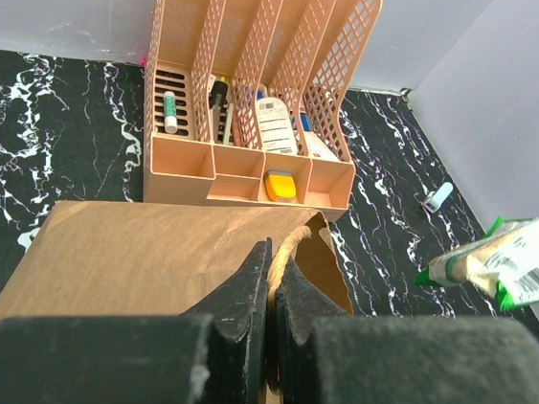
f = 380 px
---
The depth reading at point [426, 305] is 634 millimeters.
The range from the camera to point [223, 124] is 676 millimeters.
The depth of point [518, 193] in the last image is 789 millimeters.
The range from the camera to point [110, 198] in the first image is 526 millimeters.
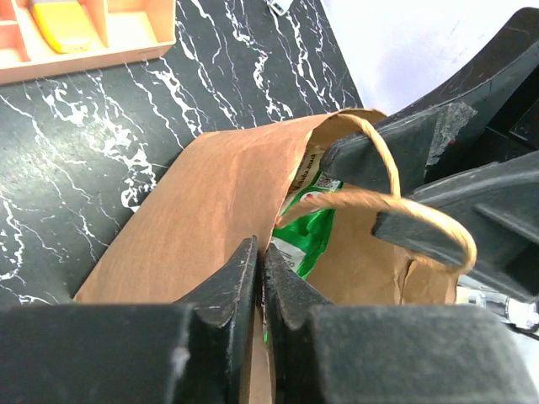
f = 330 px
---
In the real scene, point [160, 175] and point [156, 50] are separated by 157 millimeters, point to point.
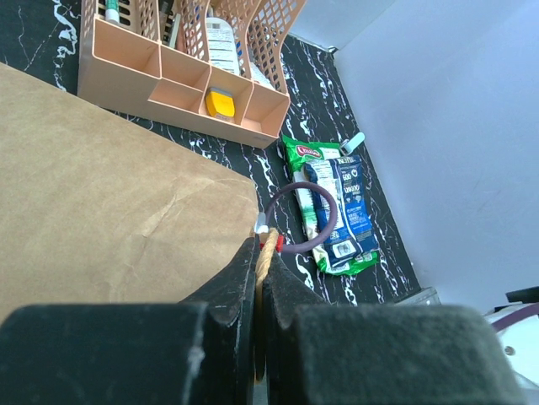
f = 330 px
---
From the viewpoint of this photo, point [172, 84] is 475 millimeters away.
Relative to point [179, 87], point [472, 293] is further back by 279 millimeters.
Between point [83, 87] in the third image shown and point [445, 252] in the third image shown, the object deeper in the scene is point [445, 252] in the third image shown.
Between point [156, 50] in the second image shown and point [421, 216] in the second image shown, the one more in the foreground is point [421, 216] in the second image shown.
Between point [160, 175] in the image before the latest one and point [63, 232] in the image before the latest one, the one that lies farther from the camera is point [160, 175] in the image before the latest one.
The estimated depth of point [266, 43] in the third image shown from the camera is 659 millimeters.
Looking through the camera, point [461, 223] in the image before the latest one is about 112 millimeters away.
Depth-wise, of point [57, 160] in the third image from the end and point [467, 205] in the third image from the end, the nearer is point [57, 160] in the third image from the end.
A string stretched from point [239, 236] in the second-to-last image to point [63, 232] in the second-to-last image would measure 288 millimeters.
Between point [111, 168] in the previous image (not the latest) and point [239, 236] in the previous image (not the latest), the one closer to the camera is point [239, 236] in the previous image (not the latest).
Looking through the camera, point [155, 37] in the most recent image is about 461 millimeters away.
